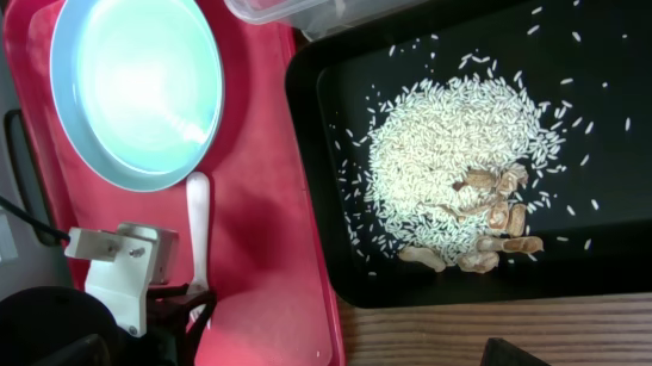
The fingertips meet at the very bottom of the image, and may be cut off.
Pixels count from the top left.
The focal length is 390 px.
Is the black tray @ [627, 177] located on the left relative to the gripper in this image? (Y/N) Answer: N
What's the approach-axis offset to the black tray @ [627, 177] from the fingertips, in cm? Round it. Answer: 15 cm
